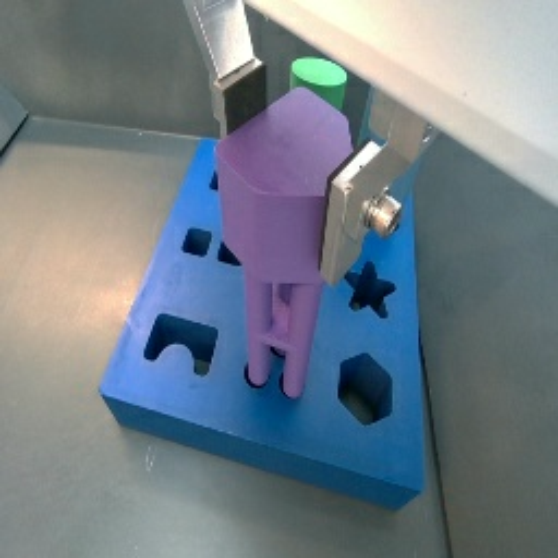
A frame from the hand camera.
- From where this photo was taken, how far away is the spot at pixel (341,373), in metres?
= 0.274
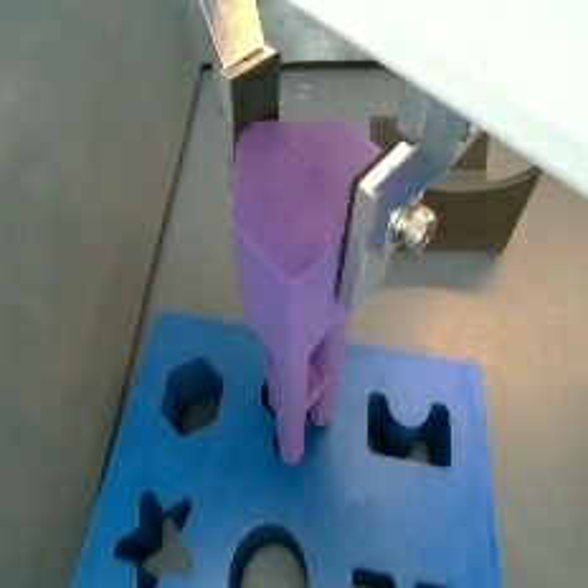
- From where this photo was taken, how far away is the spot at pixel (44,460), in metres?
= 0.251
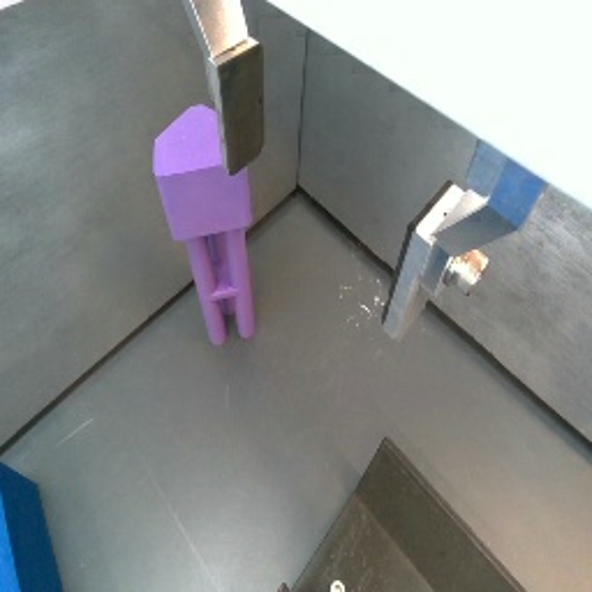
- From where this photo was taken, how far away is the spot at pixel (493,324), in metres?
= 0.306
